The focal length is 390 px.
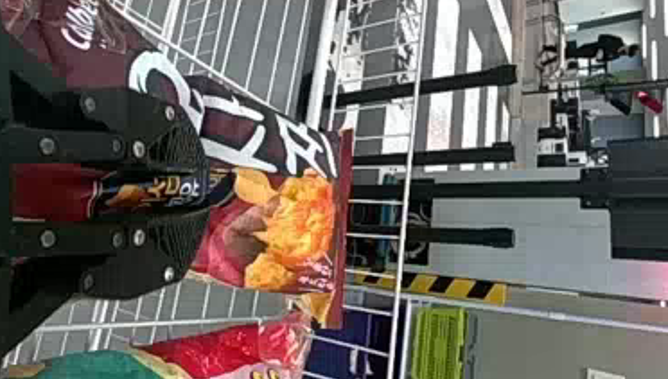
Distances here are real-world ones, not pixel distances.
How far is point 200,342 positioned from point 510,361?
5.896ft

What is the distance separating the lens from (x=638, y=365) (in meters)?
1.44

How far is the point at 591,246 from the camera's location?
164.5 cm

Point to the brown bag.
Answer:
(291, 218)

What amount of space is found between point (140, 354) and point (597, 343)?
1.83 metres

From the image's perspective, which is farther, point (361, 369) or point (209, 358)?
point (361, 369)

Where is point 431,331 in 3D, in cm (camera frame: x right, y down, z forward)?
(40.2, 58.3, 159.1)

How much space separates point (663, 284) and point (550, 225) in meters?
0.45

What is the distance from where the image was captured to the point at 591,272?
1.62m

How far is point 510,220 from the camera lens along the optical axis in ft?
6.07

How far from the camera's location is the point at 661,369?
55.38 inches

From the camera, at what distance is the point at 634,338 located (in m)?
1.47

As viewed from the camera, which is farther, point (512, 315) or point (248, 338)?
point (512, 315)

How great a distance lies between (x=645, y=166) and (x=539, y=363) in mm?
999

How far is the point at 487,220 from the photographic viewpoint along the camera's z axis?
1.91 metres

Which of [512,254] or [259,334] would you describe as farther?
[512,254]

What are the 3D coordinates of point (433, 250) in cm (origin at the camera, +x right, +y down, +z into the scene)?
(51.8, 31.7, 201.7)

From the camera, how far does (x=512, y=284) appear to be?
181.8cm
